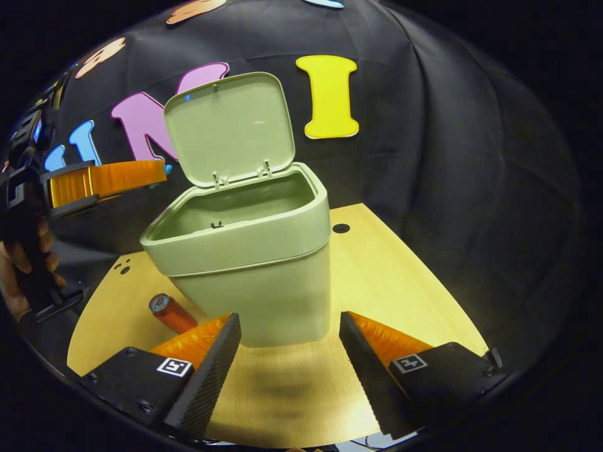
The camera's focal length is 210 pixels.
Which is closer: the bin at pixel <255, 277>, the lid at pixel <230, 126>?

the bin

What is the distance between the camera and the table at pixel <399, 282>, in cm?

approximately 38.5 cm

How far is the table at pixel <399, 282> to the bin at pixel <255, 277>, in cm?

approximately 33.9 cm

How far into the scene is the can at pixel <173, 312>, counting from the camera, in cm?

approximately 28.9 cm

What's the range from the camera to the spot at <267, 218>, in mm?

approximately 158 mm

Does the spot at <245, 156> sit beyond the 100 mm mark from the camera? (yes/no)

yes

